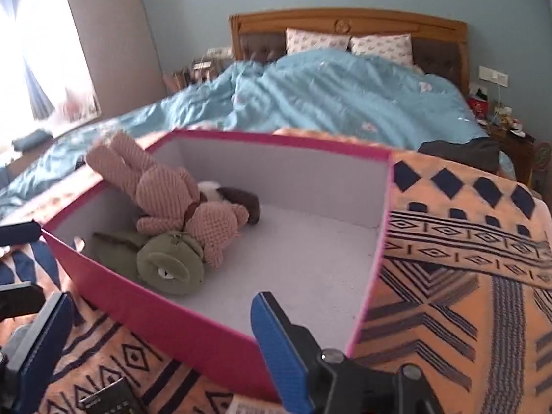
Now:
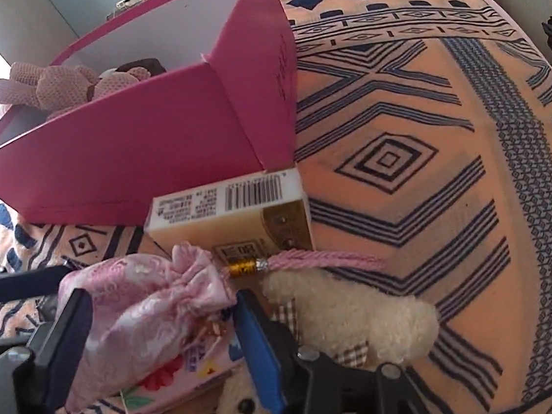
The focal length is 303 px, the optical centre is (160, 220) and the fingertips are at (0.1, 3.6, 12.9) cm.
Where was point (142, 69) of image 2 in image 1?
[243, 210]
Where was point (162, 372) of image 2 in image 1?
out of view
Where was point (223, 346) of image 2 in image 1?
out of view
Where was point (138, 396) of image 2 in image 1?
out of view
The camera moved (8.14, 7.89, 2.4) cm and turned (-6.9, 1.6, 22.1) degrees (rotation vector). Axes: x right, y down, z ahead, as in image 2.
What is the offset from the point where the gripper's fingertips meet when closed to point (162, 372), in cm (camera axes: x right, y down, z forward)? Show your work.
Same point in image 1: out of view, so can't triangulate
Depth: about 12.3 cm
Right of the camera: about 0.1 cm
Down from the camera: about 6.8 cm
Offset = (right, down, depth) - fingertips = (0.1, 6.8, 12.3) - (0.1, 3.6, 12.9) = (0.0, 3.2, -0.6) cm
Would the fingertips close on that exact spot? no
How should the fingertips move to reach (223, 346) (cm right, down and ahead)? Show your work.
Same point in image 1: out of view, so can't triangulate
Depth: about 11.8 cm
Right of the camera: about 2.6 cm
Down from the camera: about 5.3 cm
Offset = (right, down, depth) - fingertips = (2.6, 5.3, 11.8) - (0.1, 3.6, 12.9) = (2.5, 1.7, -1.1) cm
Would the fingertips close on that exact spot? maybe
